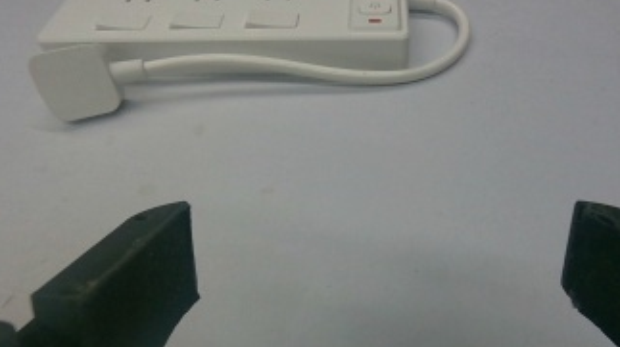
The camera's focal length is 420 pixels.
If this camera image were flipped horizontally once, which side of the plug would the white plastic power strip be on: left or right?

left

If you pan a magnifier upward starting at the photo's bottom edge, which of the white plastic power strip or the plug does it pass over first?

the plug

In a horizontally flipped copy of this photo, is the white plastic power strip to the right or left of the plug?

left

